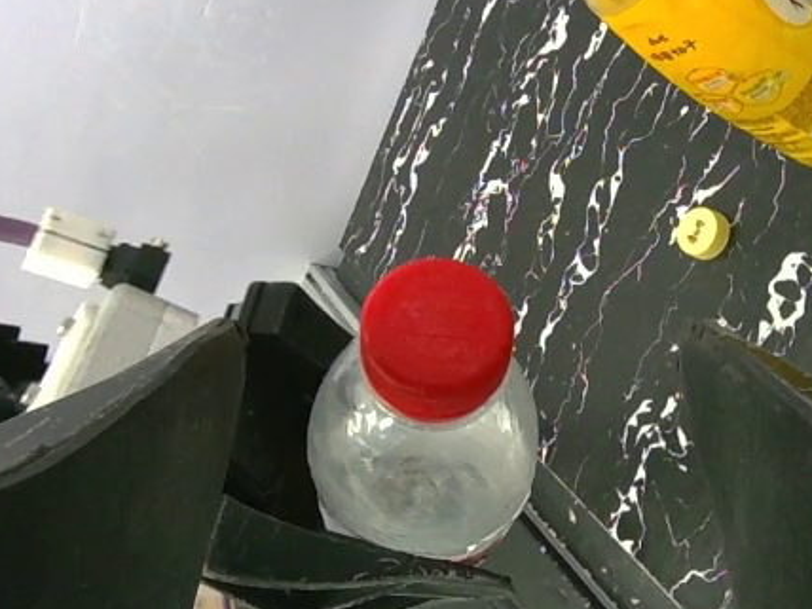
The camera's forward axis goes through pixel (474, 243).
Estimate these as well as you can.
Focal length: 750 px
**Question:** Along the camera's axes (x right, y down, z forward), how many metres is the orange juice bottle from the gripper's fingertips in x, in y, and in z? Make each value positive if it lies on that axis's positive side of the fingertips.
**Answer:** (0.104, -0.107, 0.153)

